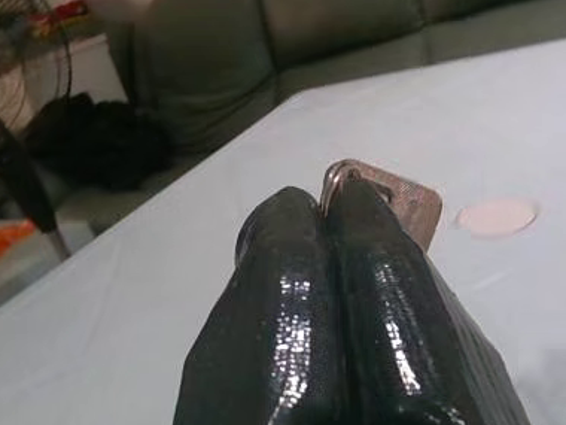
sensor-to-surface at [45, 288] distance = 518 mm
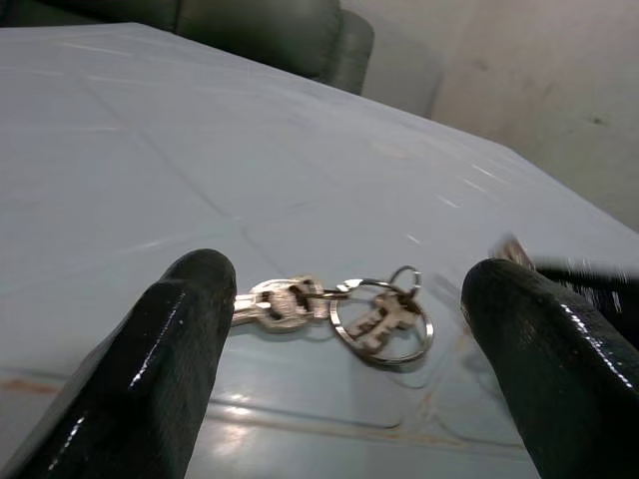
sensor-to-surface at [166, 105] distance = 331 mm
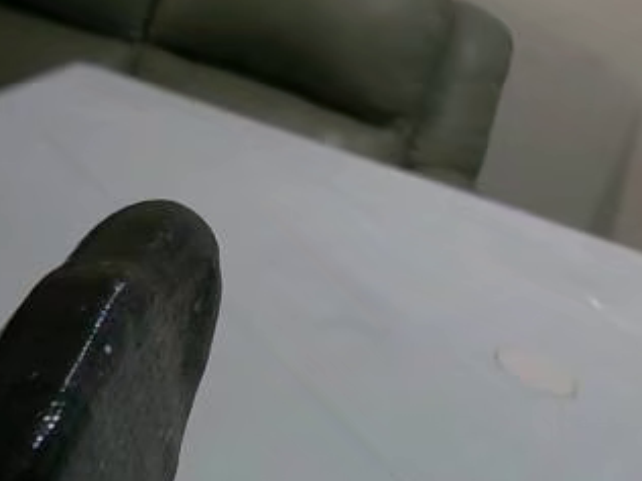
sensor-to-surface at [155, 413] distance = 82 mm
